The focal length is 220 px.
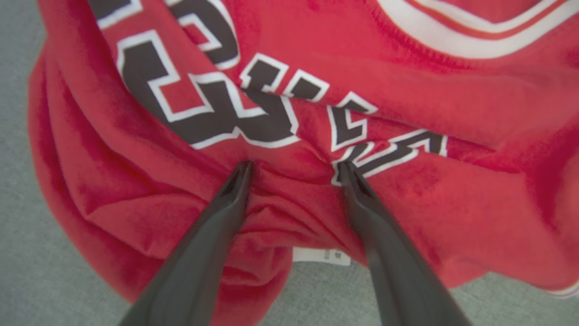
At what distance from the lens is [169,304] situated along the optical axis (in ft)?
0.174

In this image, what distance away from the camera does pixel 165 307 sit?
0.172 ft

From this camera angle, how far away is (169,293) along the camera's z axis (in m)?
0.055

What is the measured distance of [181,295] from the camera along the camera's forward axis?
5.6 cm

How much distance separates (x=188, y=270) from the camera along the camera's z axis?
0.195 ft

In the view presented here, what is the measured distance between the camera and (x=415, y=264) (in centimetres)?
6.2

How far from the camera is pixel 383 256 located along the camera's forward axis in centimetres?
6.6

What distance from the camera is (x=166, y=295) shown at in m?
0.054

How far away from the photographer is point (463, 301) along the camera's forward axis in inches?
3.85
